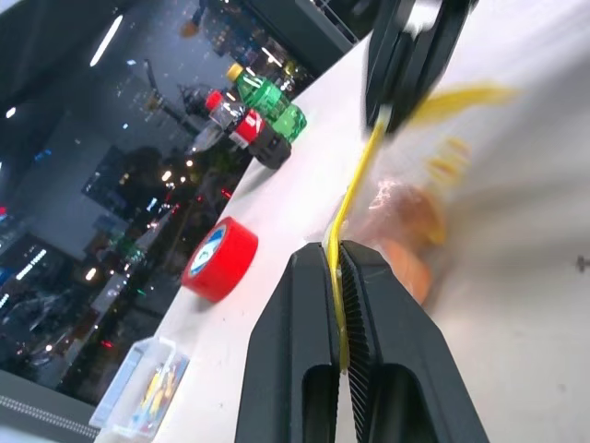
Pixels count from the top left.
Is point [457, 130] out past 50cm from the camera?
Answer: no
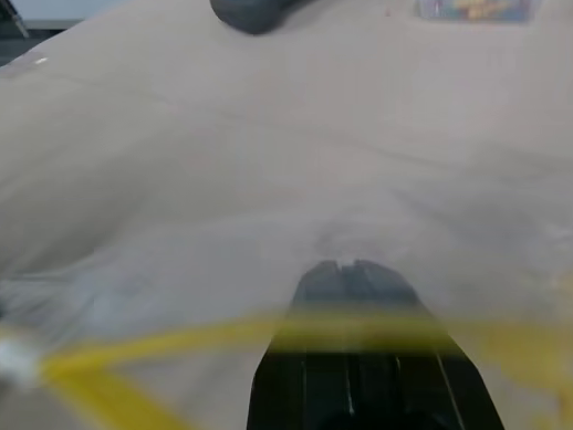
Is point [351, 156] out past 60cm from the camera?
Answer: no
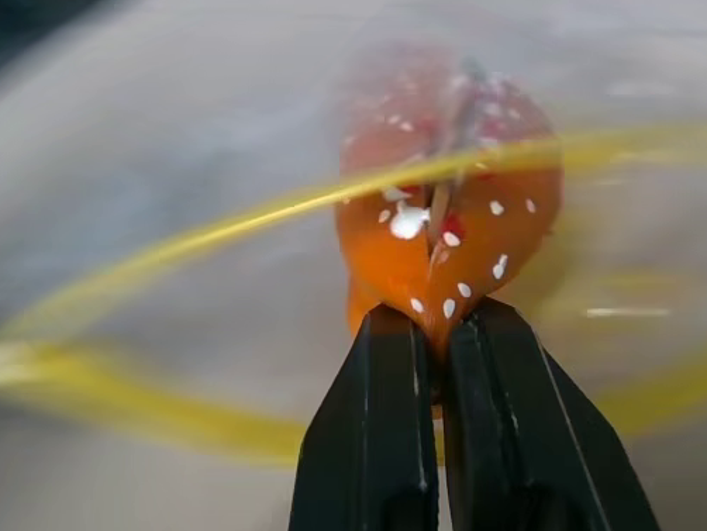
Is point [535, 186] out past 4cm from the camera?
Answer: yes
